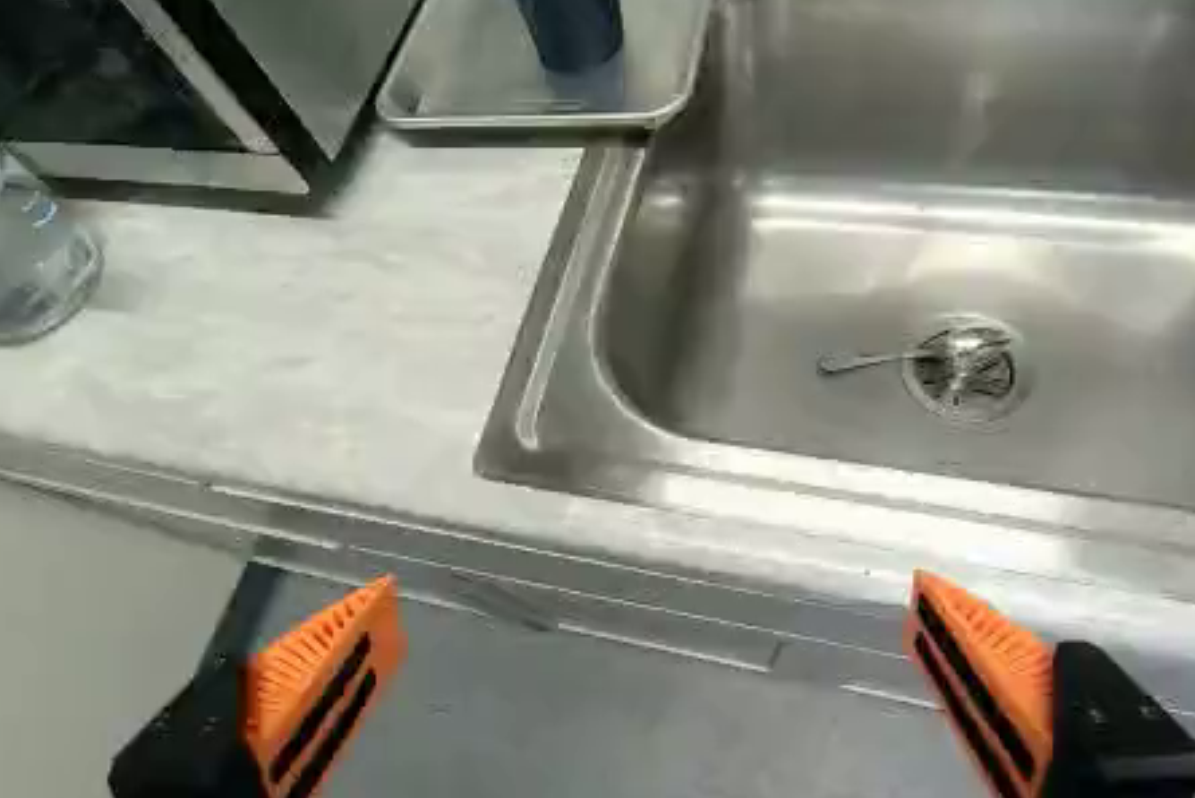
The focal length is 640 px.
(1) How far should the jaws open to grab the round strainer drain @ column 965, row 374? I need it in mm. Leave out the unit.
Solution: 96
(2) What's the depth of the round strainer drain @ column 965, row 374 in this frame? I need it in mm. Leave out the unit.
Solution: 582
